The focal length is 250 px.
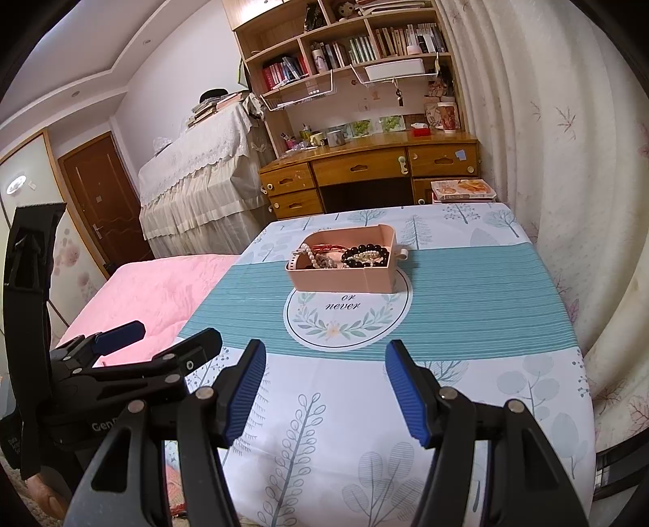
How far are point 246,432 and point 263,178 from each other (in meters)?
1.37

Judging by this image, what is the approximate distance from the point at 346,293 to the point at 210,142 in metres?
1.57

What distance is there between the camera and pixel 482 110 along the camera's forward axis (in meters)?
0.73

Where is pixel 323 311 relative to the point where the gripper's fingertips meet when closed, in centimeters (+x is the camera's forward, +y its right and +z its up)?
(24.9, -0.5, -1.3)

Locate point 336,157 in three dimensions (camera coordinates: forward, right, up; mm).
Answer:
(1139, 53, 614)

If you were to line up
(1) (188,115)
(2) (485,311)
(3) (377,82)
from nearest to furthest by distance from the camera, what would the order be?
1. (2) (485,311)
2. (3) (377,82)
3. (1) (188,115)

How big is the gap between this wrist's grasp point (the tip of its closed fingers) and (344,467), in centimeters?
16.1

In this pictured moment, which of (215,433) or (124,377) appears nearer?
(215,433)

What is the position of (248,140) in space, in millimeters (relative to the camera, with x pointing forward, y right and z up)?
(1317, -482, 868)

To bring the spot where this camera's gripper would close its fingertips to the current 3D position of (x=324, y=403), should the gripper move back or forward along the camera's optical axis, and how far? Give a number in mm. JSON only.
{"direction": "forward", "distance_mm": 128}

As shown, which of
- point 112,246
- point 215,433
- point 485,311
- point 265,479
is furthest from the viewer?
point 112,246

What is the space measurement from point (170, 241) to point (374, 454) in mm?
2236

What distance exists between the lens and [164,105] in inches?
63.23

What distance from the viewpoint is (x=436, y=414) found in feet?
0.22

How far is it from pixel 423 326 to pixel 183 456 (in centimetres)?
30.4

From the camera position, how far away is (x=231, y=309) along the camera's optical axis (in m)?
0.45

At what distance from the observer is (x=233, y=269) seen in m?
0.57

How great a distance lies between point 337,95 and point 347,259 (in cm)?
150.4

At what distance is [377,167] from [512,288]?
0.98 metres

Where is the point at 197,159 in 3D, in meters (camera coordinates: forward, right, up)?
(1.438, -0.908, 0.852)

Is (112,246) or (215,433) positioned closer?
(215,433)

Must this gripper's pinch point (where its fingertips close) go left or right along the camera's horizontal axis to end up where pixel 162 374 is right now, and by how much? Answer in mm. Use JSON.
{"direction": "left", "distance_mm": 79}

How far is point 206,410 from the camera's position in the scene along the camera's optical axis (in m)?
0.07

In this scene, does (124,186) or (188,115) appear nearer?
(188,115)

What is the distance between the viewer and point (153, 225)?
1.86m

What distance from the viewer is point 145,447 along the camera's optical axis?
0.154ft

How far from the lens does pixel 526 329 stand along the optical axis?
0.770 ft
